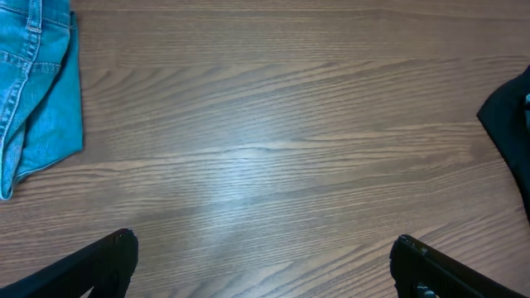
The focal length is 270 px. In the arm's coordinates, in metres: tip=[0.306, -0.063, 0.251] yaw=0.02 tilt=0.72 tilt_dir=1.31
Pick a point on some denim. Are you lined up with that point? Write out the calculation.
Denim: pixel (41, 123)
Spot straight below the gripper: (216, 221)
Gap right in the image: about -0.207 m
Gap up in the image: about 0.107 m
Image right, in the arm's axes = (cos(yaw), sin(yaw)) = (cos(0.02), sin(0.02)) = (1.000, 0.020)
Image up, in the arm's axes = (-sin(yaw), cos(yaw)) = (-0.020, 1.000)
Move = gap right * image right + gap up * image up = -0.207 * (1.000, 0.020) + 0.107 * (-0.020, 1.000) = (-0.209, 0.103) m
Goal = tip + move = (0.306, -0.063) + (-0.209, 0.103) = (0.097, 0.040) m
Length of the move = sqrt((-0.209)^2 + 0.103^2) = 0.233 m
Lined up (within 0.02 m)? 0.233 >= 0.02, so no
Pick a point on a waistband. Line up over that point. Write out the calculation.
Waistband: pixel (61, 12)
Spot straight below the gripper: (216, 221)
Gap right in the image: about -0.190 m
Gap up in the image: about 0.230 m
Image right, in the arm's axes = (cos(yaw), sin(yaw)) = (cos(0.02), sin(0.02)) = (1.000, 0.020)
Image up, in the arm's axes = (-sin(yaw), cos(yaw)) = (-0.020, 1.000)
Move = gap right * image right + gap up * image up = -0.190 * (1.000, 0.020) + 0.230 * (-0.020, 1.000) = (-0.195, 0.226) m
Goal = tip + move = (0.306, -0.063) + (-0.195, 0.226) = (0.111, 0.163) m
Length of the move = sqrt((-0.195)^2 + 0.226^2) = 0.298 m
Already lined up (within 0.02 m)? 0.298 >= 0.02, so no
